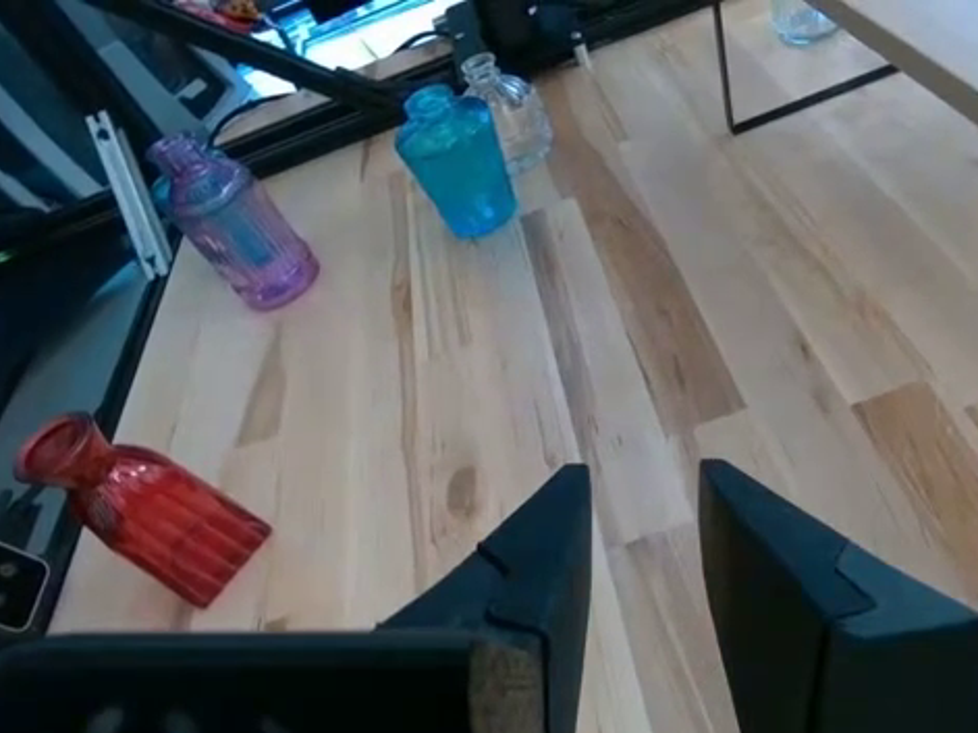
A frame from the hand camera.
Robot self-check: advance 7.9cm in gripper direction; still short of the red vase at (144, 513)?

Yes

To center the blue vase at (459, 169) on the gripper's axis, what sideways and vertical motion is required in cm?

Left by 9.3cm; up by 2.6cm

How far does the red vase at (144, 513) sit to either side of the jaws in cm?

Left by 22.0cm

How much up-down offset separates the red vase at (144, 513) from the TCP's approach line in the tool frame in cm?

Down by 11.9cm

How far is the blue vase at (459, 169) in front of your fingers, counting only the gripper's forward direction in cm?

~38.3cm

